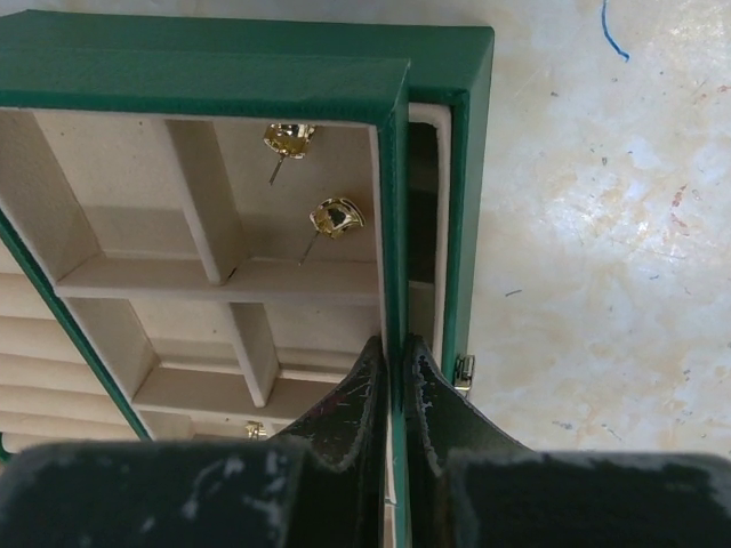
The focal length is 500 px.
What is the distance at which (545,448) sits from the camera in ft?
0.869

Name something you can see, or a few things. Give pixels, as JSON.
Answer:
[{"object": "green box", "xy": [214, 58]}]

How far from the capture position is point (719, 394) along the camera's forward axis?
0.669 ft

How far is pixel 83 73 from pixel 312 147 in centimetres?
4.6

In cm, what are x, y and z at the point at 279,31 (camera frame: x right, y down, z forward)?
(-2.6, -7.5, 15.5)

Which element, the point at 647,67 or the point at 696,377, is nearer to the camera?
the point at 647,67

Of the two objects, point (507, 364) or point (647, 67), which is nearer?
point (647, 67)

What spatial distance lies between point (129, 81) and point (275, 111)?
0.030m

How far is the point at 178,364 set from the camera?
0.159 m

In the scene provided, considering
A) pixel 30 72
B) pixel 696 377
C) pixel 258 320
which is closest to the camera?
pixel 30 72

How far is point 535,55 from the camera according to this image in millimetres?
147

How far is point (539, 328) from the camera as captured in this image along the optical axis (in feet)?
0.696

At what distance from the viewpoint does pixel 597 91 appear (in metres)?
0.147

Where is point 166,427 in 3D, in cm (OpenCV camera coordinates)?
(-6.3, 4.9, 16.3)

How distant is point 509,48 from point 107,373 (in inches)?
5.97

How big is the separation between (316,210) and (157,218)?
0.041 meters

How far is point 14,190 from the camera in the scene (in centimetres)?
11.5

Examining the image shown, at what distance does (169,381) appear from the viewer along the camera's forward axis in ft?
0.511
